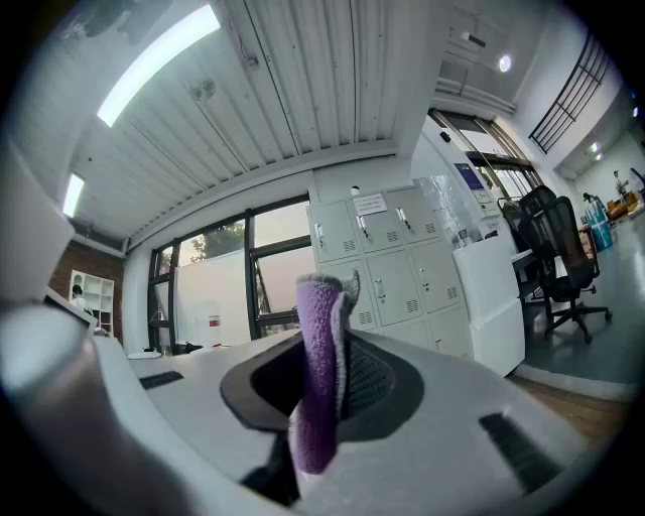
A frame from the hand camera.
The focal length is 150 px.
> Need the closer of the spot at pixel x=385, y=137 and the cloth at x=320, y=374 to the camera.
cloth at x=320, y=374
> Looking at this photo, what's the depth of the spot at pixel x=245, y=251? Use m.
1.818
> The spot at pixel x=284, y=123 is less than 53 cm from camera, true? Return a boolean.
false
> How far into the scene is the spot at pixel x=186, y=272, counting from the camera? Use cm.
203.0
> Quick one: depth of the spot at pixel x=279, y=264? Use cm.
186.1
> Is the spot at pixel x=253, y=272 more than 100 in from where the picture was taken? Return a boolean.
false
